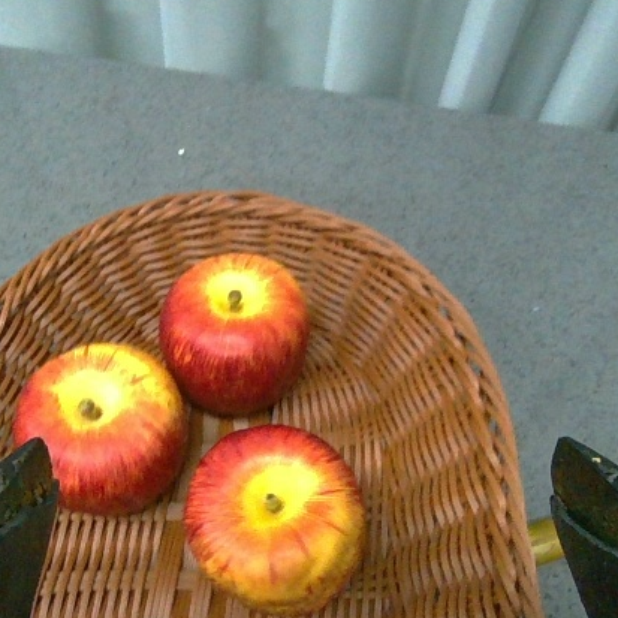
The width across the apple @ (276,533) works out to 6.7 cm.
For the apple @ (276,533) versus the wicker basket, closer to the camera is the apple.
